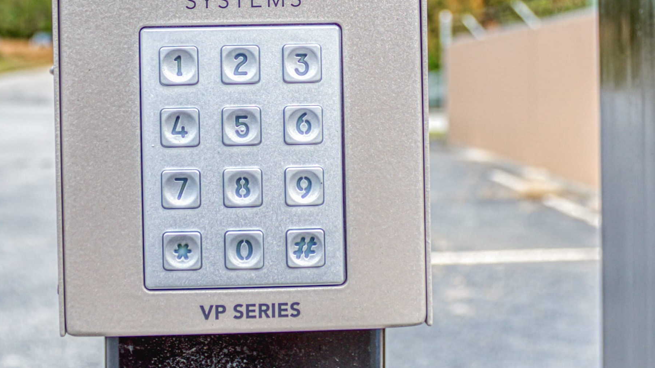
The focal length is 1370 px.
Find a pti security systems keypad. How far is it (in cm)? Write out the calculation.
Position in the image: (242, 157)
Endpoints: (236, 26), (247, 285)
Apparent size = sqrt((247 - 236)^2 + (285 - 26)^2) = 259 px
True size: about 9.5 cm
Depth = focal length * true size / apparent size = 1370 * 9.5 / 259 = 50.3 cm
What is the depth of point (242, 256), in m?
0.50
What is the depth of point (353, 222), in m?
0.50
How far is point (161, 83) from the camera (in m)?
0.50
